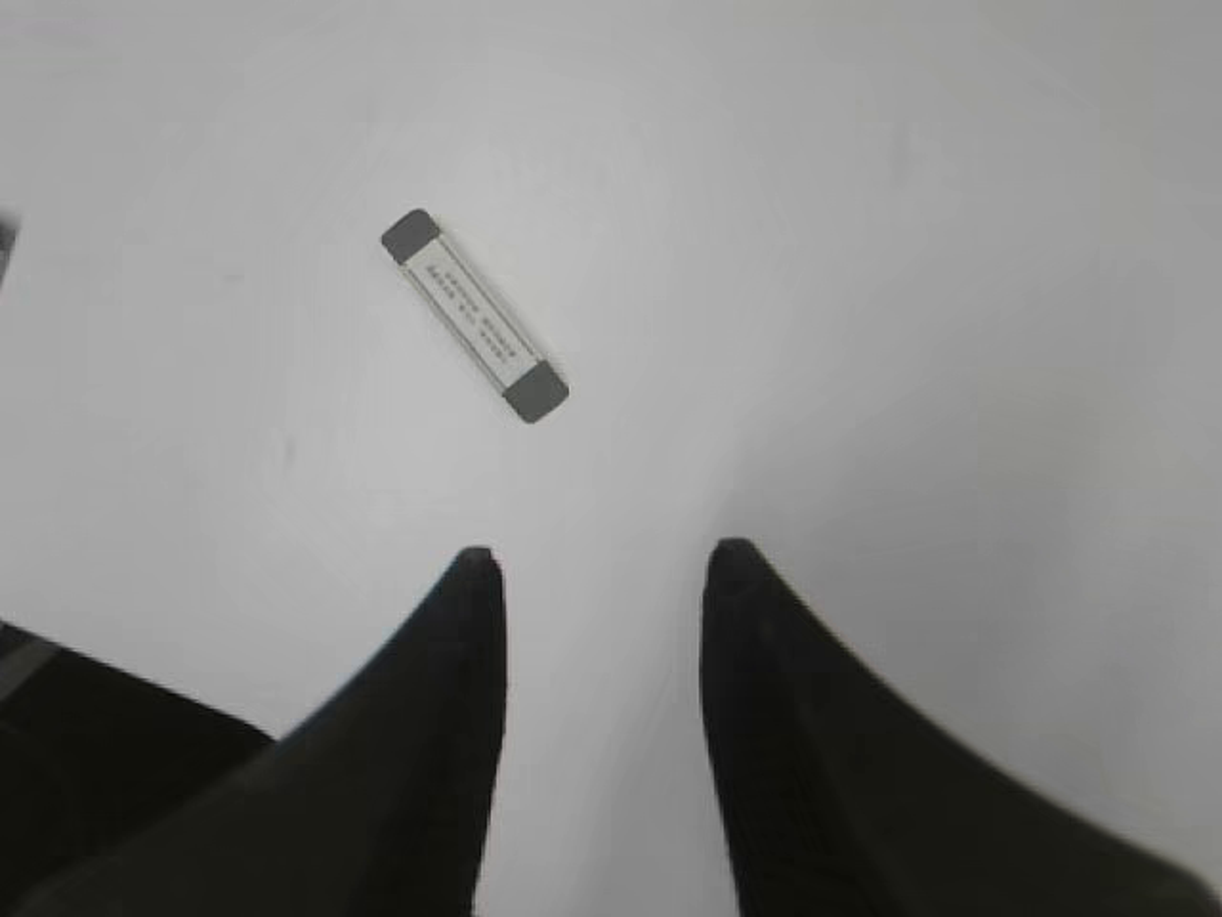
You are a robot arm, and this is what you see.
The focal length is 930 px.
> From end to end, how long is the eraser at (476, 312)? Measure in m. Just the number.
0.063
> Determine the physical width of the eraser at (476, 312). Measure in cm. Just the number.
1.5
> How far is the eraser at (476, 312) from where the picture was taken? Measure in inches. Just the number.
9.5
